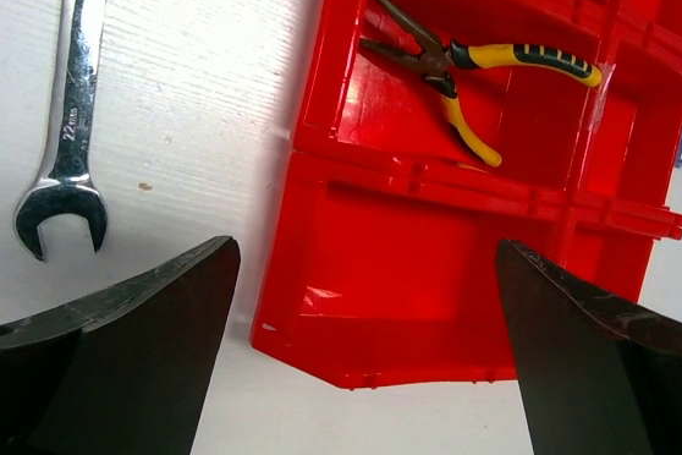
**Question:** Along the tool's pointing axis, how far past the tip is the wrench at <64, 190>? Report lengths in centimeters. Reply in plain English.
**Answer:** In the pointing direction, the distance still to close between the jaws and the wrench at <64, 190> is 7.8 centimeters.

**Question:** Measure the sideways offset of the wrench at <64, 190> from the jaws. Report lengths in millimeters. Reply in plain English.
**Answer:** Seen from the wrist camera, the wrench at <64, 190> is offset from the fingertips by 163 millimeters to the left.

